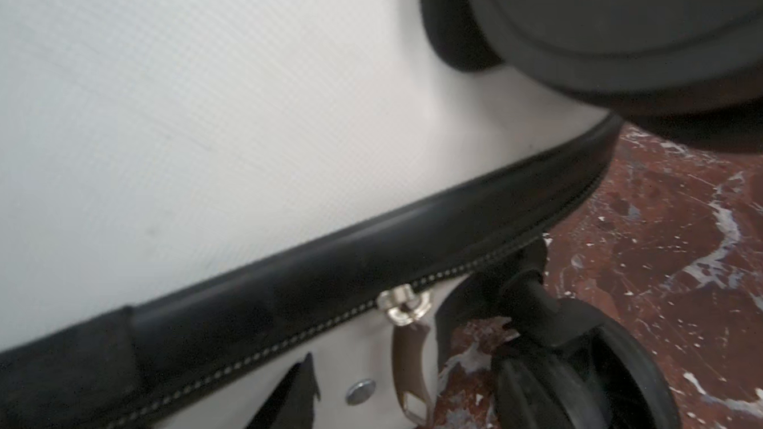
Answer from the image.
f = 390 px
**Question:** How does the luggage at 99,61 compare with the zipper at 399,303 in distance from the camera? Pick closer or farther.
(A) closer (B) farther
**Answer:** (A) closer

**Question:** which direction should the gripper slide sideways so it gets closer to the luggage at 99,61?
(A) left (B) right
**Answer:** (A) left

**Question:** Imagine someone sliding the luggage at 99,61 over to the zipper at 399,303. Right or left, in the image?
(A) right (B) left
**Answer:** (A) right

**Question:** Which vertical direction in the image leads the gripper away from the zipper at 399,303?
(A) down (B) up
**Answer:** (A) down

**Question:** To head to the luggage at 99,61, should the zipper at 399,303 move down or up in the image?
(A) up (B) down
**Answer:** (A) up

